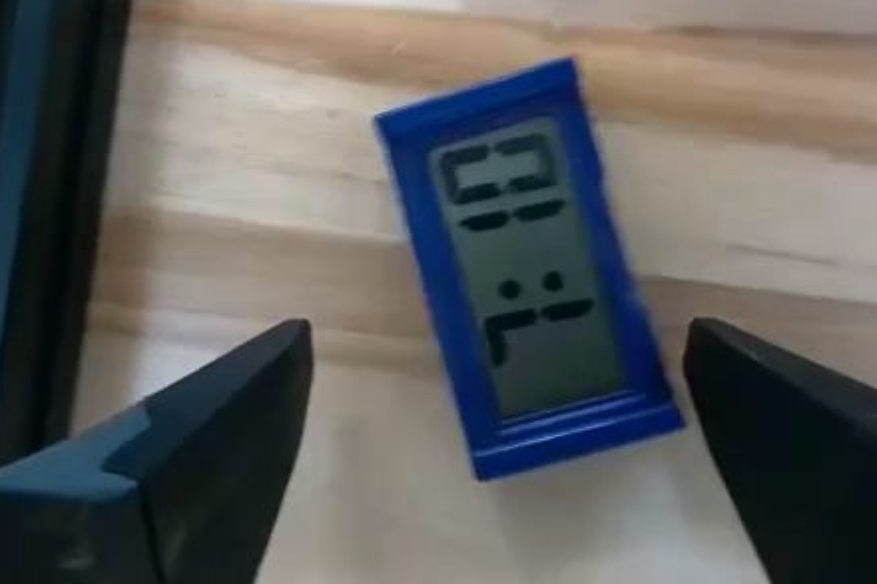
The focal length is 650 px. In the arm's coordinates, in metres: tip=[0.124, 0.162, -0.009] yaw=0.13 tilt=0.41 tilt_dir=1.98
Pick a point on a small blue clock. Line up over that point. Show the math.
Small blue clock: at (529, 293)
Spot straight below the gripper: (504, 343)
Gap right in the image ~ 0.004 m
Gap up in the image ~ 0.009 m
Image right, in the arm's axes = (cos(yaw), sin(yaw)) = (cos(0.13), sin(0.13)) = (0.992, 0.130)
Image up, in the arm's axes = (-sin(yaw), cos(yaw)) = (-0.130, 0.992)
Move = gap right * image right + gap up * image up = 0.004 * (0.992, 0.130) + 0.009 * (-0.130, 0.992) = (0.003, 0.009) m
Target = tip + move = (0.124, 0.162) + (0.003, 0.009) = (0.127, 0.171) m
Distance to move = sqrt(0.003**2 + 0.009**2) = 0.009 m
Lined up already (within 0.02 m)? 0.009 < 0.02, so yes
